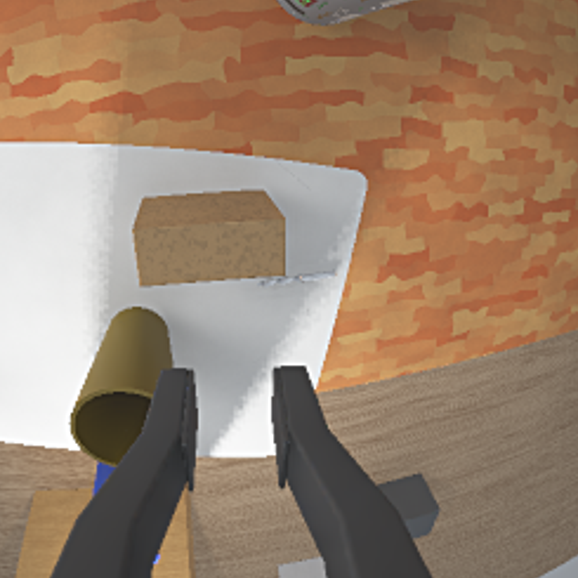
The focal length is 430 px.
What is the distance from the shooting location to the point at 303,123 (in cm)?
27.6

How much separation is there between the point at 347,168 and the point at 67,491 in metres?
1.626

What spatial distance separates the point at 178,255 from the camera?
22.5 centimetres

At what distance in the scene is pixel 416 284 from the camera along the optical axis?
0.355 m

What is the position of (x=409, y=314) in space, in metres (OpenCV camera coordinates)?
(0.105, 0.022, 0.368)

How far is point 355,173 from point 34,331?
0.270 metres

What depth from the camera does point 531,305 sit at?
0.403 metres

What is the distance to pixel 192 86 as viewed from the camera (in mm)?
248

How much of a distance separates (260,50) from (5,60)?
16.6 centimetres

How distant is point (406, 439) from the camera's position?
163.4 centimetres

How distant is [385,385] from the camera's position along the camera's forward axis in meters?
1.459

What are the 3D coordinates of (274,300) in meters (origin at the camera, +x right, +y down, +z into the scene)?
(-0.011, 0.009, 0.331)

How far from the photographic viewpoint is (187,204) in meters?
0.256
